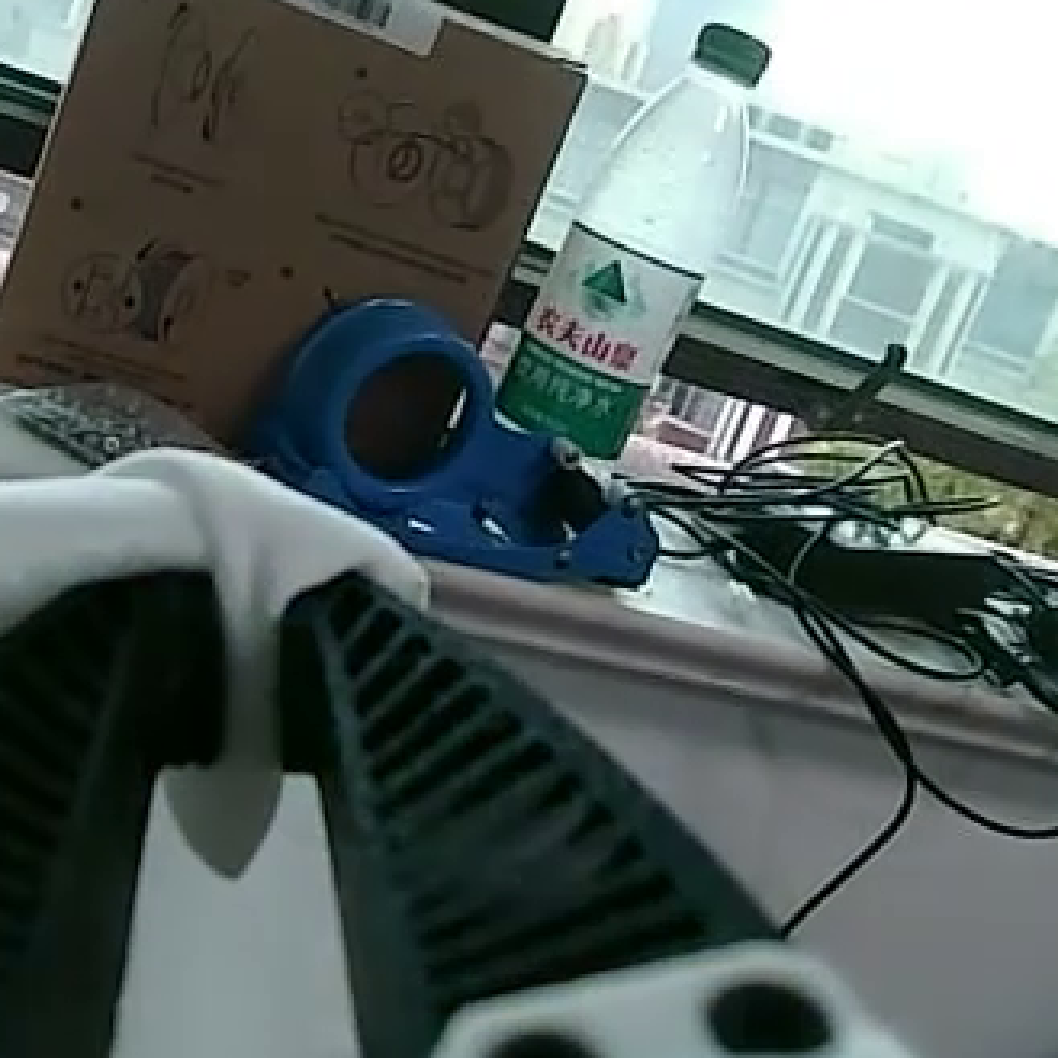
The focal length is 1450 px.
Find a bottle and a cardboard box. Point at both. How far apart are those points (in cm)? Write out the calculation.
Bottle: pixel (635, 287), depth ≈ 59.8 cm
Cardboard box: pixel (287, 175), depth ≈ 51.4 cm
Difference in the image plane ≈ 14.4 cm
Depth difference = 59.8 - 51.4 = 8.4 cm
Distance = sqrt(difference in the image plane^2 + depth difference^2) = sqrt(14.4^2 + 8.4^2) = 16.7 cm
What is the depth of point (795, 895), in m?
0.632
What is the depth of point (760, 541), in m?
0.646
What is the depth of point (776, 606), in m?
0.620
